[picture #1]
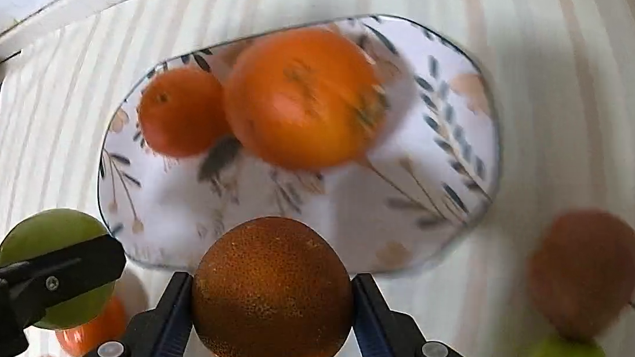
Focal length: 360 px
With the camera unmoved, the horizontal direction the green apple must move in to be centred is right.
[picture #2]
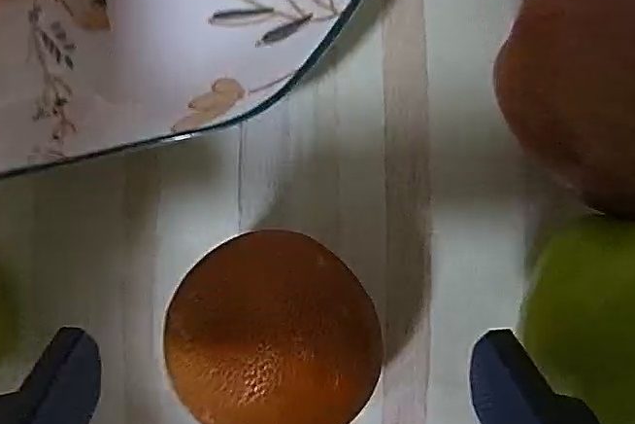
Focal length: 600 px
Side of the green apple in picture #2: right.
